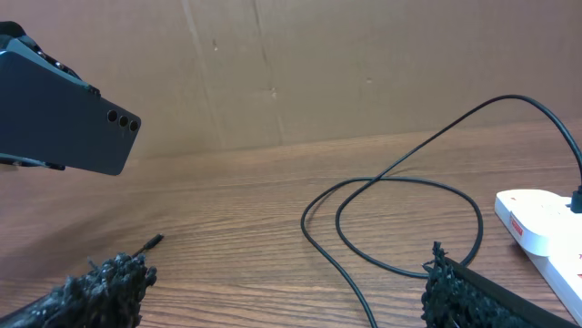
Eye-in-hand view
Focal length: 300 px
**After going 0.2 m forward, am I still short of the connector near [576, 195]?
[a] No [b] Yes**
a

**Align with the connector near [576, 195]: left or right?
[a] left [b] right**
b

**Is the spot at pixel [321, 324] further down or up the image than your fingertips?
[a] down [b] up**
a

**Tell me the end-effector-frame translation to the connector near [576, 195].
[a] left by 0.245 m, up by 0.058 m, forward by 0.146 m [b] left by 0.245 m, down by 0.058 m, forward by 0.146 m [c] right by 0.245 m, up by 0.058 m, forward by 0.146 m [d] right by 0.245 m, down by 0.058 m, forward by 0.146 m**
d

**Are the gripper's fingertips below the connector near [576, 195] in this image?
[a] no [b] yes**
b

